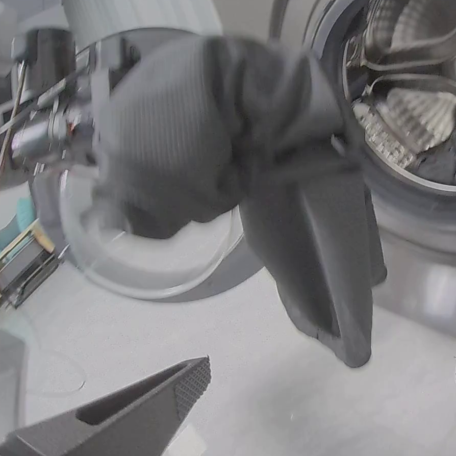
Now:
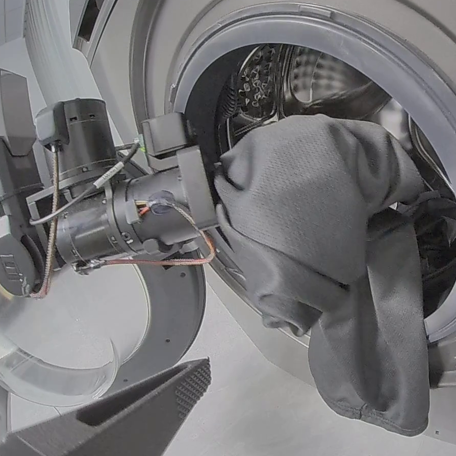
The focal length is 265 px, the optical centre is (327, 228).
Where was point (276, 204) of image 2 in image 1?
moved
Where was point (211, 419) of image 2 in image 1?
[272, 347]
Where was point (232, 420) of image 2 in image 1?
[294, 347]
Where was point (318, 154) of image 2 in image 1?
moved
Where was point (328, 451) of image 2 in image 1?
[392, 372]
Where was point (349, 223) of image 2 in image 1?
moved
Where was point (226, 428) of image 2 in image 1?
[287, 354]
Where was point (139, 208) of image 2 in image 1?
moved
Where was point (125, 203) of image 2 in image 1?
moved
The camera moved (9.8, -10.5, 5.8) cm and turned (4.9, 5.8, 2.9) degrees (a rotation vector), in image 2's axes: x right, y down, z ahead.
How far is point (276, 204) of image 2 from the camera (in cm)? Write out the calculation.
Same point in image 1: it moved, so can't triangulate
Depth ≈ 14.0 cm
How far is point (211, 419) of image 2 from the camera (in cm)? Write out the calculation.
Same point in image 1: (272, 347)
Lens distortion: too large to triangulate
Depth ≈ 53.2 cm
